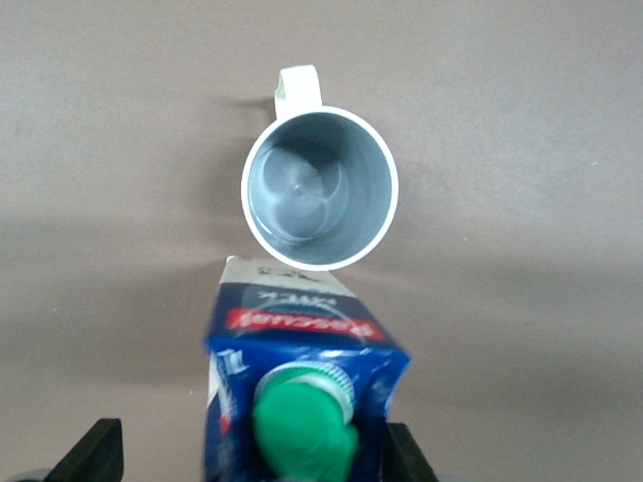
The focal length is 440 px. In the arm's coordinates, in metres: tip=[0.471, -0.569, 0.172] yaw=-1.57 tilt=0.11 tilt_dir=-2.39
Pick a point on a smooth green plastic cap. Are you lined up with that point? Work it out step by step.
Smooth green plastic cap: at (304, 431)
Spot straight below the gripper: (253, 446)
Error right in the image ≈ 0.016 m
Error up in the image ≈ 0.020 m
Image right, in the arm's axes = (cos(yaw), sin(yaw)) = (cos(-1.57), sin(-1.57)) = (0.001, -1.000)
Image up, in the arm's axes = (-sin(yaw), cos(yaw)) = (1.000, 0.001)
Move = error right * image right + error up * image up = 0.016 * (0.001, -1.000) + 0.020 * (1.000, 0.001) = (0.020, -0.016) m
New position = tip + move = (0.471, -0.569) + (0.020, -0.016) = (0.491, -0.585) m
Distance to move = sqrt(0.020^2 + (-0.016)^2) = 0.026 m
Lined up (within 0.02 m)? 0.026 >= 0.02, so no
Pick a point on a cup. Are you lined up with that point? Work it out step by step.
Cup: at (320, 189)
Spot straight below the gripper: (253, 446)
Error right in the image ≈ 0.053 m
Error up in the image ≈ 0.099 m
Image right, in the arm's axes = (cos(yaw), sin(yaw)) = (cos(-1.57), sin(-1.57)) = (0.001, -1.000)
Image up, in the arm's axes = (-sin(yaw), cos(yaw)) = (1.000, 0.001)
Move = error right * image right + error up * image up = 0.053 * (0.001, -1.000) + 0.099 * (1.000, 0.001) = (0.099, -0.053) m
New position = tip + move = (0.471, -0.569) + (0.099, -0.053) = (0.570, -0.622) m
Distance to move = sqrt(0.099^2 + (-0.053)^2) = 0.112 m
Lined up (within 0.02 m)? 0.112 >= 0.02, so no
